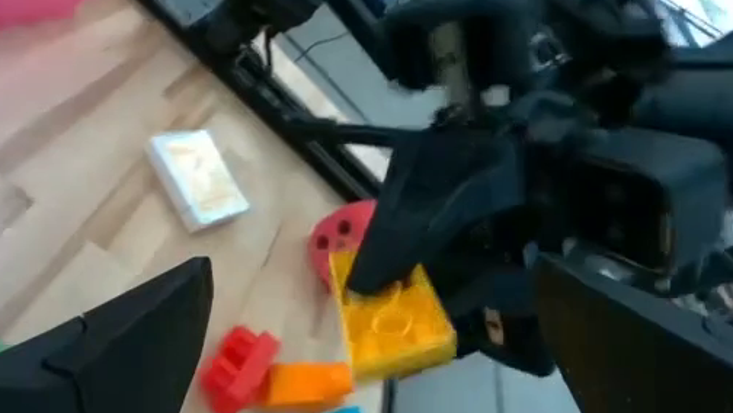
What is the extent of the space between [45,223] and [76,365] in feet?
1.018

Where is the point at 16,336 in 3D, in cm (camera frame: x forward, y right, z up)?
(26.4, -20.7, -7.7)

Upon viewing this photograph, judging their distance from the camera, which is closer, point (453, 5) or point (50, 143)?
point (453, 5)

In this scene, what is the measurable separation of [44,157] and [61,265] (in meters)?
0.087

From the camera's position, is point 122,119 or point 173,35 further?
point 173,35

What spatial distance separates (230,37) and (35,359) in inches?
20.56

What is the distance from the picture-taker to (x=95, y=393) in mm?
62

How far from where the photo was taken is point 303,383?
37.7 cm

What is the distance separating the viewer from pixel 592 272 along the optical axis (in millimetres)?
97

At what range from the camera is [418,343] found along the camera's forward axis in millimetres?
157

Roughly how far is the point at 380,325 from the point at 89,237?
0.263 meters

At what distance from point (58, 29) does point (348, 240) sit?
33.4 centimetres

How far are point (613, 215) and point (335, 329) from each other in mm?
342

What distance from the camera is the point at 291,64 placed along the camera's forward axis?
27.34 inches

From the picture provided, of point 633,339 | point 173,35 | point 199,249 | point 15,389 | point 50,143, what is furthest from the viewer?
point 173,35

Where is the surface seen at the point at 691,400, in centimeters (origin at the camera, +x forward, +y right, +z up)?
(6.9, 4.5, -2.7)

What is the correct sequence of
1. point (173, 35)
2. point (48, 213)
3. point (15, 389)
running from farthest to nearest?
point (173, 35), point (48, 213), point (15, 389)

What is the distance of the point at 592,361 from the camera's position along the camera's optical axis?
8.9cm

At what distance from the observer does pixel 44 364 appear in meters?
0.058

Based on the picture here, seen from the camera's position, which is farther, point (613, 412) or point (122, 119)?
point (122, 119)

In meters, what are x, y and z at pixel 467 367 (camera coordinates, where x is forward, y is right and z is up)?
(2.480, 0.512, -0.823)

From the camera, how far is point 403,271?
17.4cm

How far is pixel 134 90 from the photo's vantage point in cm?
43.2
